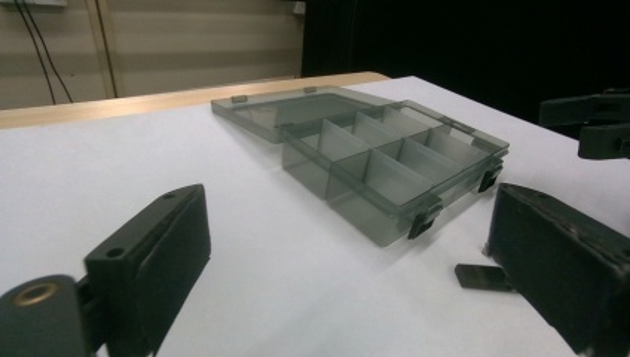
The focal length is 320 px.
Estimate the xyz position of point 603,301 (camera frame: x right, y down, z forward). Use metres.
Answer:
(0.054, 0.023, 0.060)

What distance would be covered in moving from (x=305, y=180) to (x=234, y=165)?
0.225 ft

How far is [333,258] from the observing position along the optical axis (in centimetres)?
22.2

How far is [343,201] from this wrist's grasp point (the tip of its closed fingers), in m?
0.135

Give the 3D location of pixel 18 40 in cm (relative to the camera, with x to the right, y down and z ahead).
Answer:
(-97.8, -45.4, 105.8)

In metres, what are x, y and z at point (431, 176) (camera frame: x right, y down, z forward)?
(0.106, -0.002, 0.294)

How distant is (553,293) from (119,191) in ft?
0.874

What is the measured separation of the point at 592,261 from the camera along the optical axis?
0.207ft

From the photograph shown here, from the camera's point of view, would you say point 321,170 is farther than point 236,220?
Yes

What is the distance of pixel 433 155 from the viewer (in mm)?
287

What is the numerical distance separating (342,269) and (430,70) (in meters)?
1.070

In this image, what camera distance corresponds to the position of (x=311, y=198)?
271mm

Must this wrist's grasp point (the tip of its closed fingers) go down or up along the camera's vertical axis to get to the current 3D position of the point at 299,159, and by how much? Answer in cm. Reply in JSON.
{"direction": "up", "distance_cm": 2.4}

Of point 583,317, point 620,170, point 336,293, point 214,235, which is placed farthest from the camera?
point 620,170

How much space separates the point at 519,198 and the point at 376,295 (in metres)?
0.135

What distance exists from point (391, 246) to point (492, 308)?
0.074 meters

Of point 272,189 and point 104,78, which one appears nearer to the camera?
point 272,189

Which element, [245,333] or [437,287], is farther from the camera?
[437,287]

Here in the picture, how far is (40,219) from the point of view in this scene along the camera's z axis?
0.210 metres

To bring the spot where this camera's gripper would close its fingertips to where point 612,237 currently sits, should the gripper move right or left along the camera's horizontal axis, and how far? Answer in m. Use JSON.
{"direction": "right", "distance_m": 0.053}

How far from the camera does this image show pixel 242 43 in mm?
1577

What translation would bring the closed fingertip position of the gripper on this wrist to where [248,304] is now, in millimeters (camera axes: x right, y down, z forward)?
(-47, 64, 69)

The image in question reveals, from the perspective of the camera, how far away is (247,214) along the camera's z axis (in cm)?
24.4

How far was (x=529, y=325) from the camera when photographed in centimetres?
20.0

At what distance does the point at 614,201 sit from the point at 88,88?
1566 mm

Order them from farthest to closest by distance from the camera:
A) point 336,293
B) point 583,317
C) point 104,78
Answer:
point 104,78, point 336,293, point 583,317

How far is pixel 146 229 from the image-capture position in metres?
0.068
